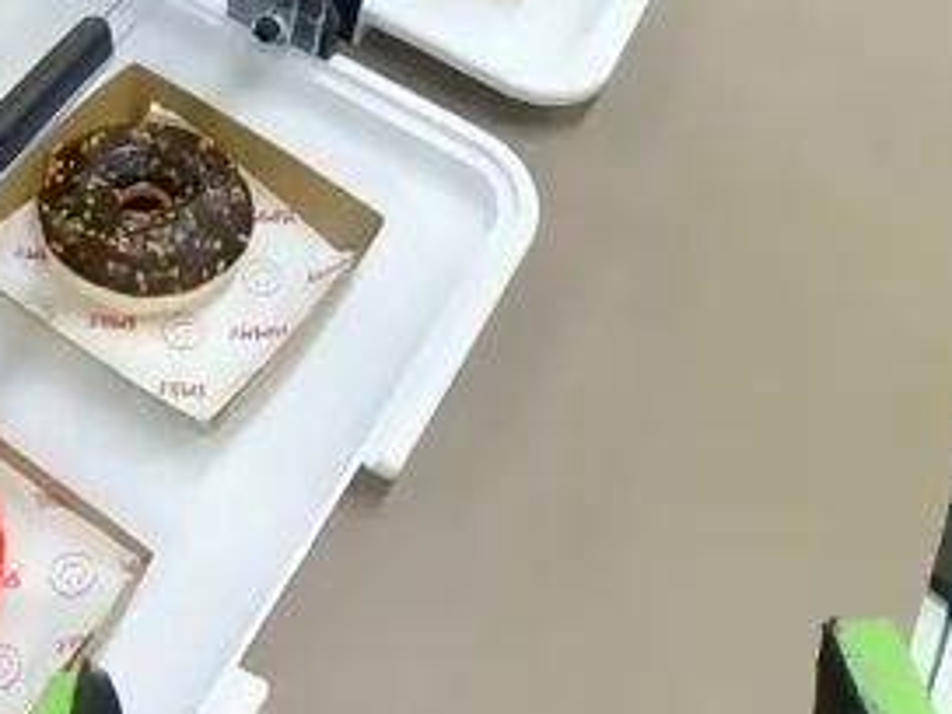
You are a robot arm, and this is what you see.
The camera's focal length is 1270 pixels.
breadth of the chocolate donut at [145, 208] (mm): 88
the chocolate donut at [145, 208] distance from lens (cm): 56
